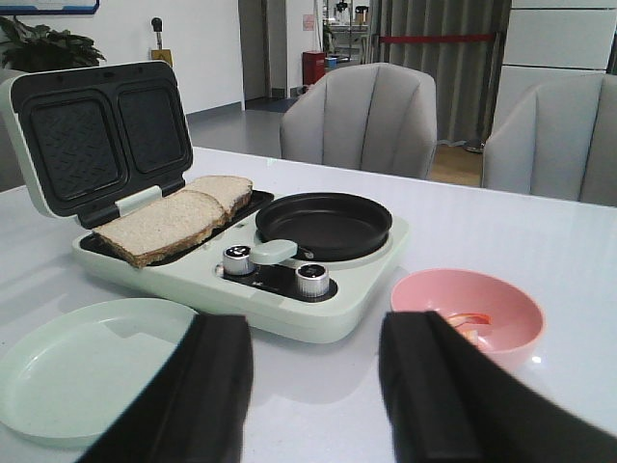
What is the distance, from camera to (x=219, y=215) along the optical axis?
570mm

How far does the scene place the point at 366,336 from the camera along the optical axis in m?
0.481

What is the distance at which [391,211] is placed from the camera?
2.578ft

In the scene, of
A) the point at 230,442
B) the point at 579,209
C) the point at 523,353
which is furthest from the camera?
the point at 579,209

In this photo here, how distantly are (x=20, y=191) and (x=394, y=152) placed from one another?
0.925 meters

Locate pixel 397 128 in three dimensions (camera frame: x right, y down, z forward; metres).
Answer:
(0.261, -0.260, 1.350)

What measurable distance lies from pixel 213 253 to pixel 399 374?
46.1 cm

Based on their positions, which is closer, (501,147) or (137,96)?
(137,96)

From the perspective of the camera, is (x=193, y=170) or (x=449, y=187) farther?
(x=193, y=170)

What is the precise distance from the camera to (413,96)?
1.321 meters

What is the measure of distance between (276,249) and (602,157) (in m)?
1.044

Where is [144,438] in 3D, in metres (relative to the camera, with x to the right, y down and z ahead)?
(-0.024, 0.033, 0.072)

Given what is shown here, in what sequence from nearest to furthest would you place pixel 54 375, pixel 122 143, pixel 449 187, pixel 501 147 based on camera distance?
pixel 54 375
pixel 122 143
pixel 449 187
pixel 501 147

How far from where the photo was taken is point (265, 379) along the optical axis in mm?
428

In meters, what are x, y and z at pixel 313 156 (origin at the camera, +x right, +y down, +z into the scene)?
(0.025, -0.198, 1.475)

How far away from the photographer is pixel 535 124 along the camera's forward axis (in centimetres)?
119.1

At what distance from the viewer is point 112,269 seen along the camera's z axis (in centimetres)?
52.6

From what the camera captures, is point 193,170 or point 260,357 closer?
point 260,357

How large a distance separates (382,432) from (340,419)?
0.112 ft

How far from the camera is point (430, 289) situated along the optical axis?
48.2 centimetres

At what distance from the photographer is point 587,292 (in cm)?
55.9

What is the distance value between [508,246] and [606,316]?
175 mm

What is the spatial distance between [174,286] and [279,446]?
0.656 feet
